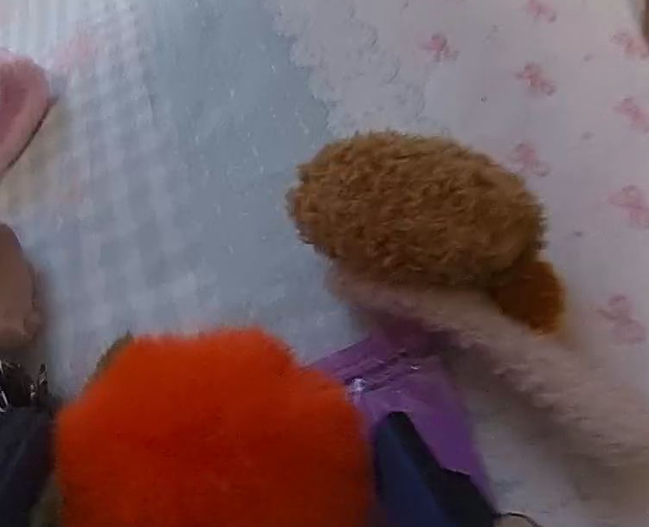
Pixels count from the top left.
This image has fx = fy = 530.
Q: Looking at this photo, what's the depth of the spot at pixel (331, 199)?
A: Looks like 133 millimetres.
Q: What's the depth of the spot at pixel (258, 504) in this frame?
A: Approximately 100 millimetres.
Q: please estimate depth for the spot at pixel (0, 80)
A: Depth: 232 millimetres.
Q: How far from the camera would you say the spot at pixel (375, 377) is?
A: Roughly 150 millimetres from the viewpoint.
Q: Which of the two, the spot at pixel (154, 214) or the spot at pixel (333, 239), is further from the camera?
A: I'd go with the spot at pixel (154, 214).
Q: Give me the depth of the spot at pixel (0, 192).
A: Depth: 242 millimetres.
Q: I'm wondering how far the spot at pixel (0, 80) is from the spot at pixel (154, 214).
A: Just about 131 millimetres.
